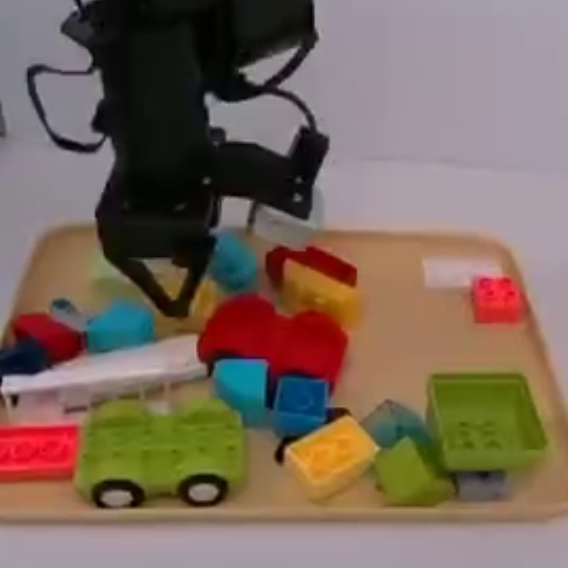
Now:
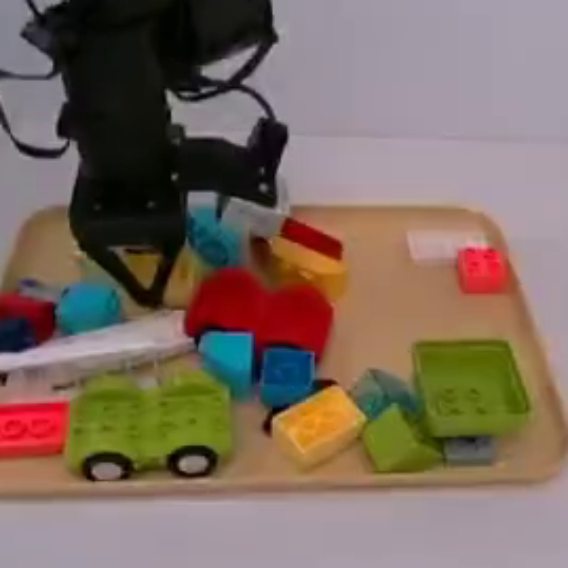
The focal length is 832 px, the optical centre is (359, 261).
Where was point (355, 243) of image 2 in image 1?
[370, 270]
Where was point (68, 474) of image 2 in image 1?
[78, 500]
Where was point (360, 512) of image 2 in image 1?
[371, 546]
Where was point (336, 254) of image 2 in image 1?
[351, 281]
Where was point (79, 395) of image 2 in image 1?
[90, 420]
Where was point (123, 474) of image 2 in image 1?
[133, 501]
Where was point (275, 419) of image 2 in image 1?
[288, 448]
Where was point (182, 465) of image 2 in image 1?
[192, 494]
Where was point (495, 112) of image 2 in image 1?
[512, 140]
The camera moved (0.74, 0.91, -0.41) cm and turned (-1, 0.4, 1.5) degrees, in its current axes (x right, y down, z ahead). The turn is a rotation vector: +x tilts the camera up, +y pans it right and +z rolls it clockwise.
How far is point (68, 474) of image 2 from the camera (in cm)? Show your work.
Same point in image 1: (78, 500)
Lens distortion: small
Without the rotation = (78, 500) rotated by (1, -0.4, -1.5) degrees = (79, 492)
Shift in y = 492 - 474 = 18 px
Pixels from centre = 492 - 261 = 231 px
Depth = (focal length * move down - pixels from centre * move ahead) / shift = (832 * 0.91 - 231 * (-0.41)) / 18 = (757.12 - (-94.71)) / 18 = 851.83 / 18 = 47.3 cm
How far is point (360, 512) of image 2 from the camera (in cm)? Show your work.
Same point in image 1: (371, 546)
Lens distortion: small
Without the rotation = (371, 546) rotated by (1, -0.4, -1.5) degrees = (372, 530)
Shift in y = 530 - 512 = 18 px
Pixels from centre = 530 - 261 = 269 px
Depth = (focal length * move down - pixels from centre * move ahead) / shift = (832 * 0.91 - 269 * (-0.41)) / 18 = (757.12 - (-110.29)) / 18 = 867.41 / 18 = 48.2 cm
